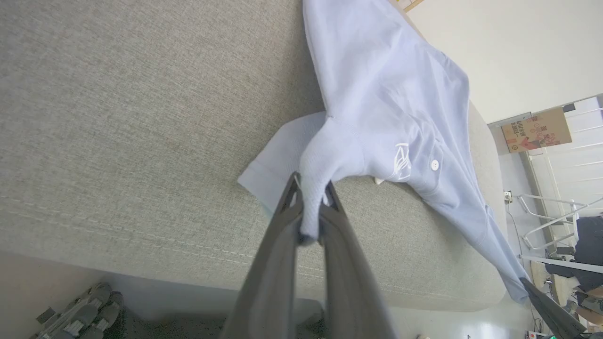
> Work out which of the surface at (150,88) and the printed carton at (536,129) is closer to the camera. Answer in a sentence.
Of the surface at (150,88) and the printed carton at (536,129), the camera is closer to the surface at (150,88).
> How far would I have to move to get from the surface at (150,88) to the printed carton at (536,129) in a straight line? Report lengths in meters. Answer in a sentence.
The estimated distance from the printed carton at (536,129) to the surface at (150,88) is 3.243 meters.
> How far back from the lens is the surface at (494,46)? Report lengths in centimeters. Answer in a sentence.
Along the camera's viewing axis, the surface at (494,46) is 107.8 centimeters out.
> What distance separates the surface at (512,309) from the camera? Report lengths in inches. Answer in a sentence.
In camera coordinates, the surface at (512,309) has a depth of 62.9 inches.
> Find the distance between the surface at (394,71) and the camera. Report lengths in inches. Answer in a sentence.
The camera is separated from the surface at (394,71) by 10.6 inches.
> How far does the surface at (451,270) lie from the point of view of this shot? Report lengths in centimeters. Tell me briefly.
The depth of the surface at (451,270) is 35.1 centimeters.
